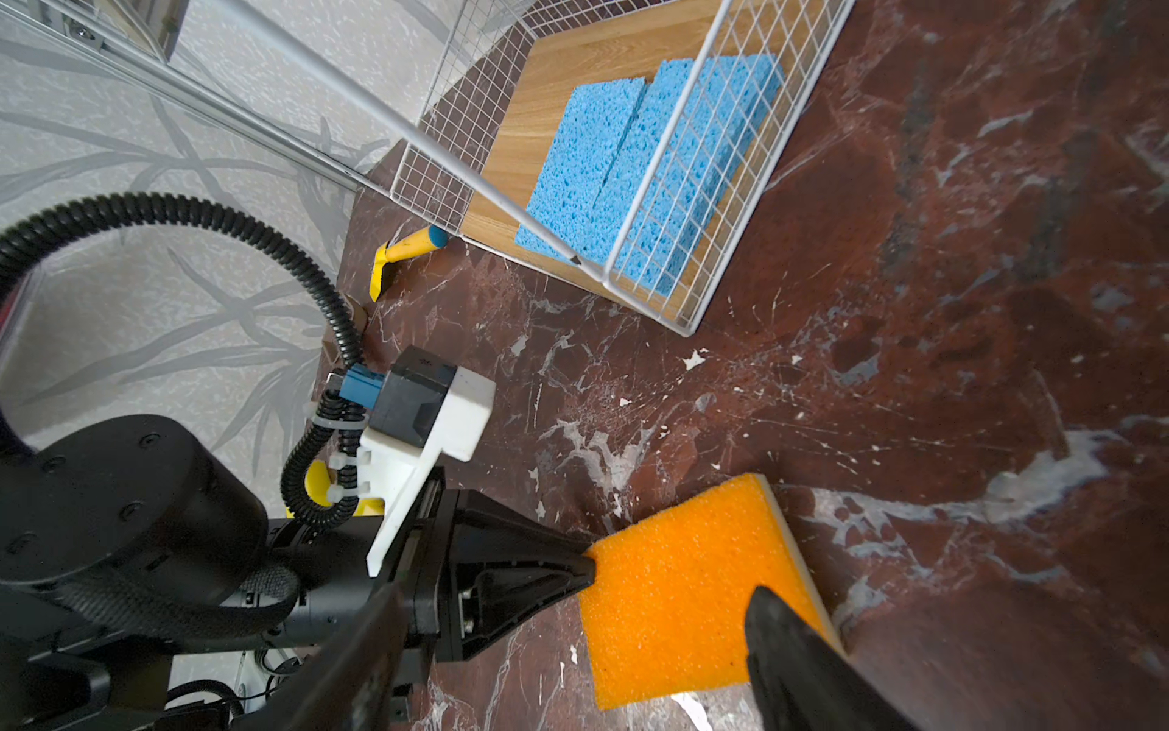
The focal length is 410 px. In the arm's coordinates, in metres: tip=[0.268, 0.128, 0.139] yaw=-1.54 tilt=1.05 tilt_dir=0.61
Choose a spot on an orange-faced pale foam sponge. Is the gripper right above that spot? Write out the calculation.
Orange-faced pale foam sponge: at (684, 567)
Spot straight below the gripper: (749, 567)
Gap right in the image ≈ -0.030 m
Gap up in the image ≈ -0.002 m
Image right, in the arm's axes = (cos(yaw), sin(yaw)) = (cos(-1.54), sin(-1.54)) = (0.031, -1.000)
Image up, in the arm's axes = (-sin(yaw), cos(yaw)) = (1.000, 0.031)
Move = gap right * image right + gap up * image up = -0.030 * (0.031, -1.000) + (-0.002) * (1.000, 0.031) = (-0.003, 0.030) m
New position = tip + move = (0.268, 0.128) + (-0.003, 0.030) = (0.265, 0.158) m
Distance to move = sqrt((-0.003)^2 + 0.030^2) = 0.030 m
Lined up (within 0.02 m)? 0.030 >= 0.02, so no
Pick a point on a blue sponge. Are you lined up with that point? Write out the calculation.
Blue sponge: at (603, 105)
Spot straight below the gripper: (749, 567)
Gap right in the image ≈ -0.054 m
Gap up in the image ≈ 0.276 m
Image right, in the arm's axes = (cos(yaw), sin(yaw)) = (cos(-1.54), sin(-1.54)) = (0.031, -1.000)
Image up, in the arm's axes = (-sin(yaw), cos(yaw)) = (1.000, 0.031)
Move = gap right * image right + gap up * image up = -0.054 * (0.031, -1.000) + 0.276 * (1.000, 0.031) = (0.274, 0.063) m
New position = tip + move = (0.268, 0.128) + (0.274, 0.063) = (0.542, 0.191) m
Distance to move = sqrt(0.274^2 + 0.063^2) = 0.281 m
Lined up (within 0.02 m)? 0.281 >= 0.02, so no
